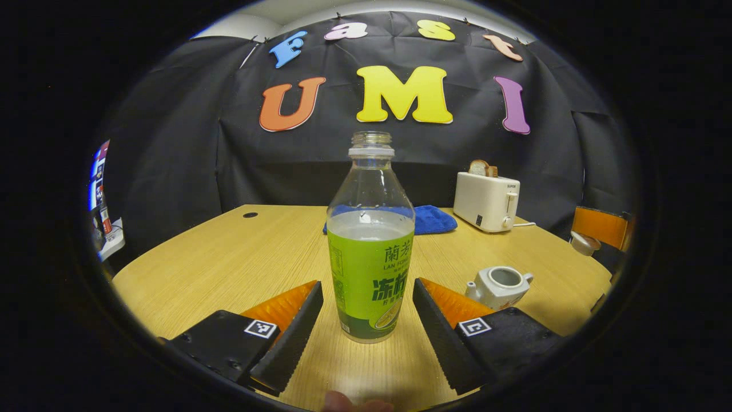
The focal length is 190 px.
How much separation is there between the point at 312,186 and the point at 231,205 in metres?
0.44

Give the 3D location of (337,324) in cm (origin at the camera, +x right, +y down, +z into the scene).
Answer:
(-3.0, 14.0, 16.1)

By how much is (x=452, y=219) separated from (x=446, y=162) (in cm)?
25.0

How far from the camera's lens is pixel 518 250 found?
0.30 m

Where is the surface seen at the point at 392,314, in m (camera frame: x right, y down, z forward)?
(0.023, 0.098, 0.129)

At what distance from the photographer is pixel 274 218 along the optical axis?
19.91 inches

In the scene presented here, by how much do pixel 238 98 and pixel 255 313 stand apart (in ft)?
3.23

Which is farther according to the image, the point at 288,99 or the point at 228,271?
the point at 288,99

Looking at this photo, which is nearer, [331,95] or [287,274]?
[287,274]

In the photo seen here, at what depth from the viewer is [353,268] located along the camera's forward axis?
0.364ft

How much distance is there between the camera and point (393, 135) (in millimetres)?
551

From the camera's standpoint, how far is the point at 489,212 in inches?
14.70

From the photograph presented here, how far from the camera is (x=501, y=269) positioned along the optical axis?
143 mm

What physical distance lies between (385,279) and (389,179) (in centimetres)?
7.3

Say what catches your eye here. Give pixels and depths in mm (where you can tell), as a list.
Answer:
- uncapped water bottle [370,269]
- white teapot [498,286]: 118 mm
- wooden table [229,269]: 232 mm

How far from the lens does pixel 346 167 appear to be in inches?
23.74

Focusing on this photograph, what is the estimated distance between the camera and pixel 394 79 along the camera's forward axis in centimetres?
49.1

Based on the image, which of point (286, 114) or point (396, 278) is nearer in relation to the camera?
point (396, 278)
